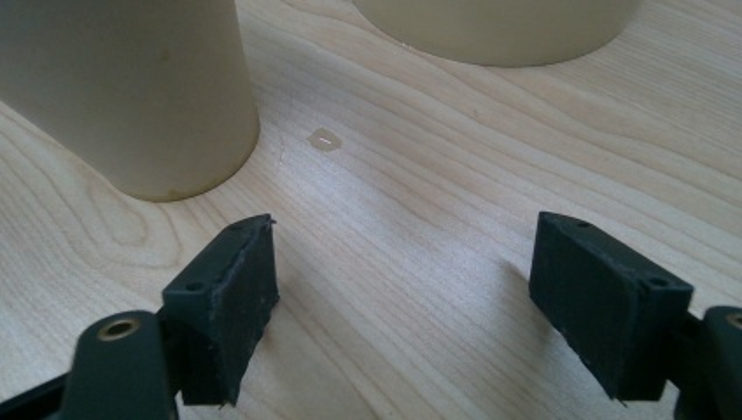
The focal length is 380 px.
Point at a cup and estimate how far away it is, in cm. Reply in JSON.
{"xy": [490, 32], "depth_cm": 13.8}
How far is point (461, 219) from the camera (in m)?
0.115
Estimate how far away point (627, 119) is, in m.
0.135
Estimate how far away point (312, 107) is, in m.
0.138
